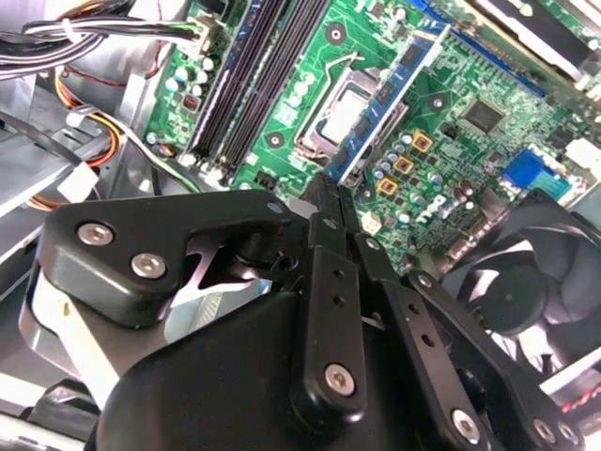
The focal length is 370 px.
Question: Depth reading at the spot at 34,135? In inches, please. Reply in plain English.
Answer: By my estimate, the spot at 34,135 is 7.5 inches from the camera.

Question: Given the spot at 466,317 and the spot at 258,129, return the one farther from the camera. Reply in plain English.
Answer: Seen from the camera, of the spot at 466,317 and the spot at 258,129 the further one is the spot at 258,129.

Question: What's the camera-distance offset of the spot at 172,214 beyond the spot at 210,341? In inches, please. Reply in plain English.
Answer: In this image, the spot at 172,214 is behind the spot at 210,341 by roughly 0.9 inches.

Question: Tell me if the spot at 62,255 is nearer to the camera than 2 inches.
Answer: No

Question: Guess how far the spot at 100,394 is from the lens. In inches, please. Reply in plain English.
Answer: Measured from the camera, the spot at 100,394 is 2.6 inches away.

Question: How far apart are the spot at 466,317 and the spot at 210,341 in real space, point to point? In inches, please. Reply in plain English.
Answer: The straight-line distance between the spot at 466,317 and the spot at 210,341 is 3.2 inches.

